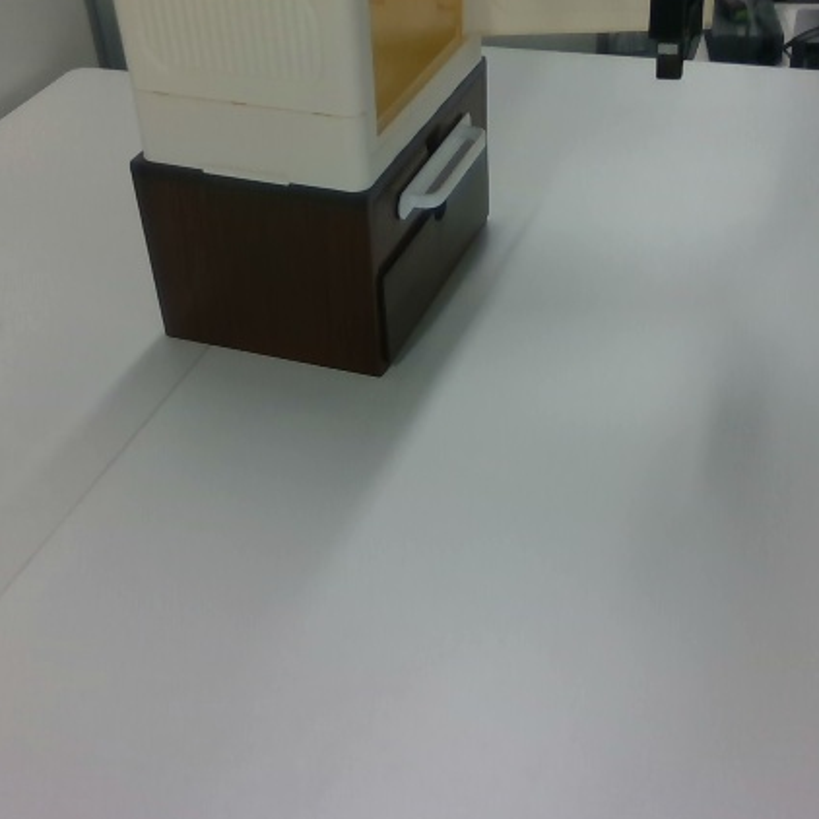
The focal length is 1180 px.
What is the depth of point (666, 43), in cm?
99.5
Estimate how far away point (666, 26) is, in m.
0.972
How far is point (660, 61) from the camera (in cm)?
100.6
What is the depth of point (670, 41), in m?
0.992
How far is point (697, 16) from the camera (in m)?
1.073
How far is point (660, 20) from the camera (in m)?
0.989
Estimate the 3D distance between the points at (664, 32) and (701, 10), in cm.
12.1
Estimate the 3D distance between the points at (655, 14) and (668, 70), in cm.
6.0
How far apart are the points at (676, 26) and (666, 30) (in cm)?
0.9
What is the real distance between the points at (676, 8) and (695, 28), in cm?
13.3
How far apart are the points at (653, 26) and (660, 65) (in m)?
0.046
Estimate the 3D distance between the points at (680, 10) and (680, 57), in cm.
5.5
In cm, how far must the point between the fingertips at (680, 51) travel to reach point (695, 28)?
4.4
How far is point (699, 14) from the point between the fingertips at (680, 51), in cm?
4.7
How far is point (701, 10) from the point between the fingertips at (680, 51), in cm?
4.9
